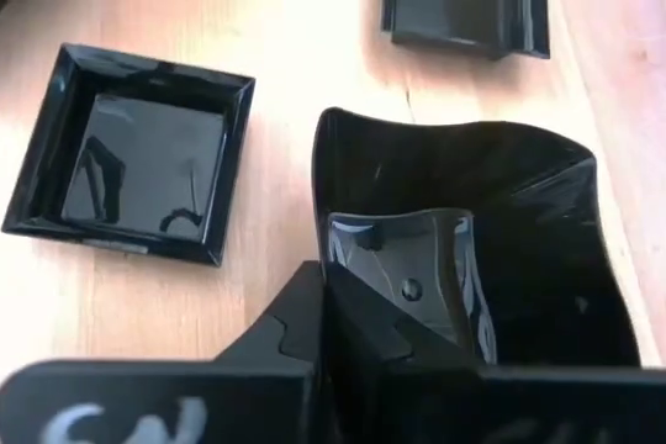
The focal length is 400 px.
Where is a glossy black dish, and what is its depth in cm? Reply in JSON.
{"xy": [496, 28], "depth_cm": 15.6}
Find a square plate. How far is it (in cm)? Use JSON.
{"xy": [128, 174], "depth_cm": 12.9}
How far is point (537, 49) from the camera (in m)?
0.15
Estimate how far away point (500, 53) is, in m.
0.15
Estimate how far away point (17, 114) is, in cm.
13.7
